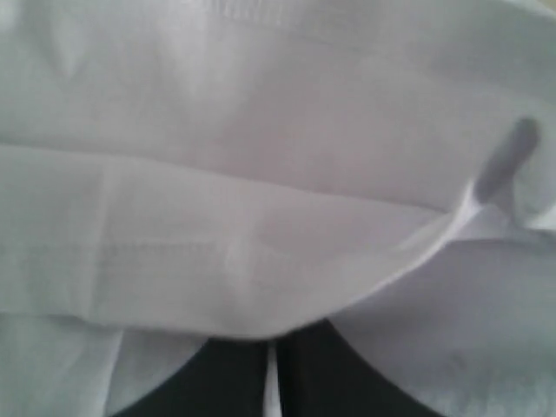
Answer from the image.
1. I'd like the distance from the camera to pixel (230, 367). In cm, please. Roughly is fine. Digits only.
7
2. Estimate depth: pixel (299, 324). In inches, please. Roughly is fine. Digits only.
3
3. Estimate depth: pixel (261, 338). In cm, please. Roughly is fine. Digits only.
9
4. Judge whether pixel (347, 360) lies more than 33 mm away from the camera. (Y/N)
Y
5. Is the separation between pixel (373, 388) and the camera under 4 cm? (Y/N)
N
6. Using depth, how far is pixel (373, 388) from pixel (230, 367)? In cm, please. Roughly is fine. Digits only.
2
